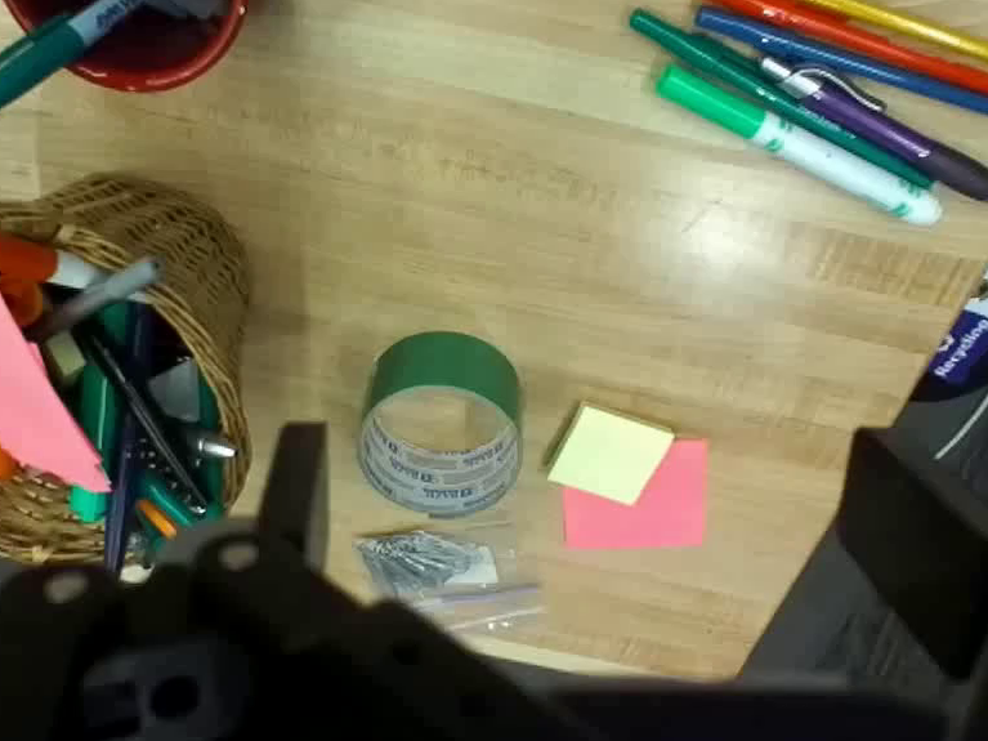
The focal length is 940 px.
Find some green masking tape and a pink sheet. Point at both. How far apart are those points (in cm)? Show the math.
Green masking tape: at (446, 364), depth ≈ 46.0 cm
Pink sheet: at (671, 510), depth ≈ 52.6 cm
Offset across the image ≈ 15.2 cm
Depth offset = 52.6 - 46.0 = 6.6 cm
Distance = √(offset across the image² + depth offset²) = √(15.2² + 6.6²) = 16.6 cm
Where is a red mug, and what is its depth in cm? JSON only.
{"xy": [142, 72], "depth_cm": 34.4}
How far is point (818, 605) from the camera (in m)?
1.882
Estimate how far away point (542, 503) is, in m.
0.534
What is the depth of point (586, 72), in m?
0.402
